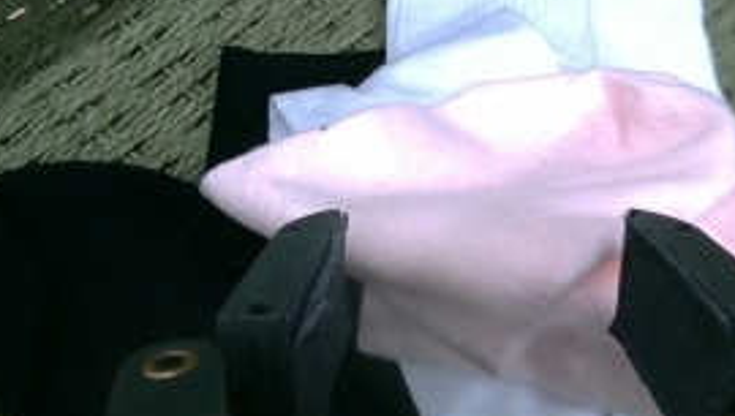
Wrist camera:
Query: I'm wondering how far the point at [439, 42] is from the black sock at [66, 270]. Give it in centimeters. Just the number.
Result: 12.3
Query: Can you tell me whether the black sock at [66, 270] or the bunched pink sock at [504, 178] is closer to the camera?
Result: bunched pink sock
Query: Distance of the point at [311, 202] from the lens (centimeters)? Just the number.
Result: 12.7
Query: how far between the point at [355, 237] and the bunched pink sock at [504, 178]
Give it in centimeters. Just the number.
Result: 3.7
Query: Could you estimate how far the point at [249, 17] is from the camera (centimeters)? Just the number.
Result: 20.0
